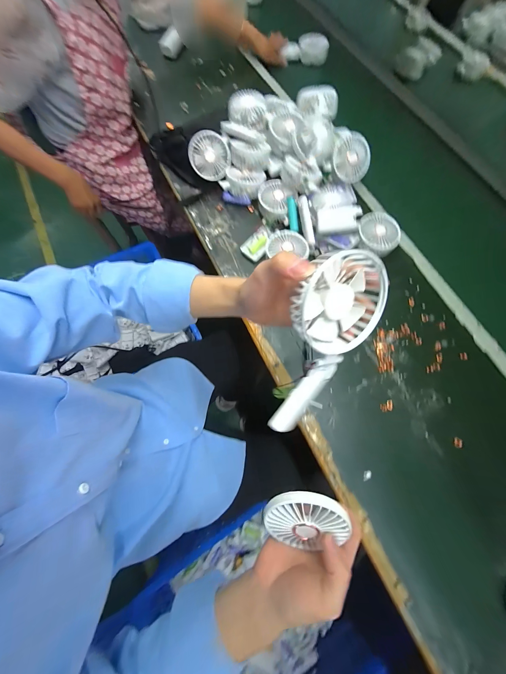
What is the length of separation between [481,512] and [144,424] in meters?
0.591

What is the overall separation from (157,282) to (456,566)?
2.066 feet

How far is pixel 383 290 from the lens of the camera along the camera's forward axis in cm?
21.7

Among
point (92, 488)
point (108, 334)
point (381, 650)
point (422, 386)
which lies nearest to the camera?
point (92, 488)

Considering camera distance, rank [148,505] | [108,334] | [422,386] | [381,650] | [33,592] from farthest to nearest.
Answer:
1. [381,650]
2. [422,386]
3. [148,505]
4. [108,334]
5. [33,592]

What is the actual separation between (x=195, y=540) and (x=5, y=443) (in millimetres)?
610

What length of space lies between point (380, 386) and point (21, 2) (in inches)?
36.75

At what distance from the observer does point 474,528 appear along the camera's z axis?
1.282ft

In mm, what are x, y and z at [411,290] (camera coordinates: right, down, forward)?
(336, -99, 511)

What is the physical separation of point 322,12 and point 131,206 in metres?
1.090

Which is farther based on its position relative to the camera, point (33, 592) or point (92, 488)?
point (92, 488)

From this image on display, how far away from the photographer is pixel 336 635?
68.2 cm

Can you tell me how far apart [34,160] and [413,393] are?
3.112ft

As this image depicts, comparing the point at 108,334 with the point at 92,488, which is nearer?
the point at 92,488

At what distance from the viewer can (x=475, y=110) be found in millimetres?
779

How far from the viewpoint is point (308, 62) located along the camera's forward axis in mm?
757

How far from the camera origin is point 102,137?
651mm

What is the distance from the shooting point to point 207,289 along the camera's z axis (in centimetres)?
28.8

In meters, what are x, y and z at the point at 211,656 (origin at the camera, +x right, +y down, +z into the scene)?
(-0.046, 0.351, 0.265)

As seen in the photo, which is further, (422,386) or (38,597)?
(422,386)

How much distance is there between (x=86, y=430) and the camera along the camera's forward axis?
296 mm

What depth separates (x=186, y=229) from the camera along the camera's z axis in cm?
92.8

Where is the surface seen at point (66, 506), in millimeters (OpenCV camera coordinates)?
(-178, 162, 230)
